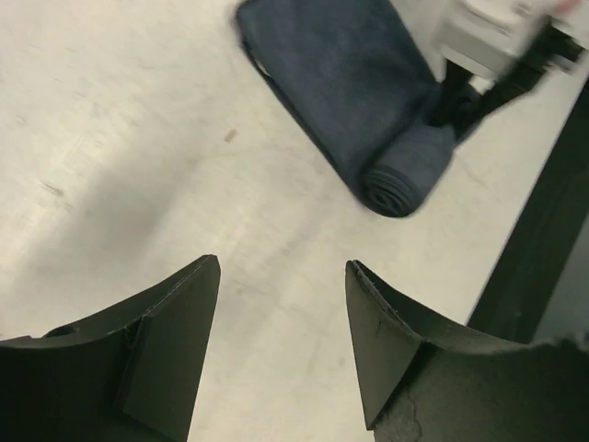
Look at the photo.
the depth at the spot at <363, 295> (metres)?

About 0.114 m

How far back is the spot at <529, 186> relative to the spot at <266, 61>, as seen by the camera (metres)?

About 0.182 m

Which one's nearer, the spot at <55, 162> or the spot at <483, 318>?

The spot at <55, 162>

Compute the depth of the spot at <536, 179> in camera coordinates. [metres]

About 0.471 m

The spot at <483, 318> and the spot at <55, 162>: distance (metres)?

About 0.470 m

How far would I have to move to get from the spot at <266, 61> to the spot at <363, 295> in a straight line (metres)?

About 0.230 m

Is the spot at <555, 132> at less than 0.7 m from the camera? Reply YES or NO.

YES

